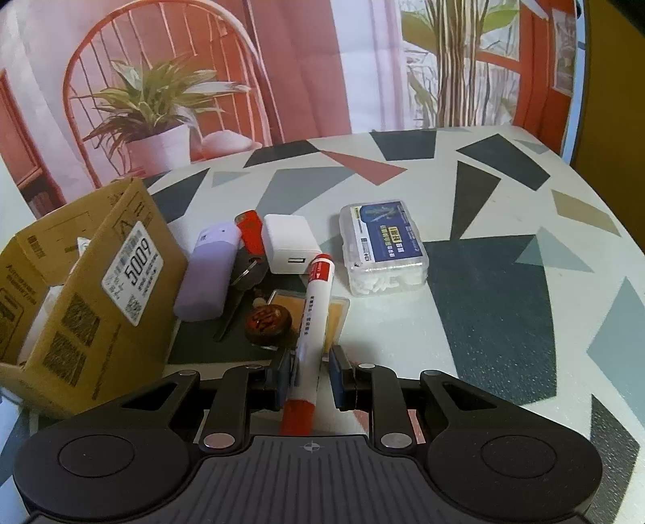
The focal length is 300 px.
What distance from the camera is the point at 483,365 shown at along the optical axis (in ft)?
0.505

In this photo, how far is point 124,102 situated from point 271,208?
1.248ft

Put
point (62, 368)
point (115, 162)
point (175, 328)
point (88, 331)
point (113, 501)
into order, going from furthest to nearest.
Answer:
point (115, 162), point (175, 328), point (88, 331), point (62, 368), point (113, 501)

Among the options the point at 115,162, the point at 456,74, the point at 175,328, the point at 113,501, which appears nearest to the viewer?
the point at 113,501

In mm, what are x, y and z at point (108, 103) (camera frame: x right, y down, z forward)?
(-361, -324, 386)

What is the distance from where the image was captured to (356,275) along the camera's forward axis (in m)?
0.192

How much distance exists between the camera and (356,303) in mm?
206

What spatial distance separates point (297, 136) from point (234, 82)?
0.138 meters

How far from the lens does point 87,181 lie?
1.695 feet

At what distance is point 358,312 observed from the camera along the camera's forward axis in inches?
7.91

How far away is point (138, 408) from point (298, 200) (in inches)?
10.84

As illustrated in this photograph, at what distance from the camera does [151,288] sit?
19.0 centimetres

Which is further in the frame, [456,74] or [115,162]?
[115,162]

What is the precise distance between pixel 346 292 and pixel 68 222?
249 mm

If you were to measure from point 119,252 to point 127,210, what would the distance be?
0.031 m

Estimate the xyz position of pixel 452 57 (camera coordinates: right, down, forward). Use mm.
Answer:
(216, -336, 319)

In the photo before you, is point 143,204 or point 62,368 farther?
point 143,204

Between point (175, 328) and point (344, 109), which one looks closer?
point (175, 328)

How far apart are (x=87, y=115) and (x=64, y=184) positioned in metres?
0.209

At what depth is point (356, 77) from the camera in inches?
14.56

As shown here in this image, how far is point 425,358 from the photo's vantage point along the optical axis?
0.167m

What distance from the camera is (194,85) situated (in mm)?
380

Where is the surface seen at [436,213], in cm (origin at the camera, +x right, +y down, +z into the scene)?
(11.9, -6.4, 25.8)
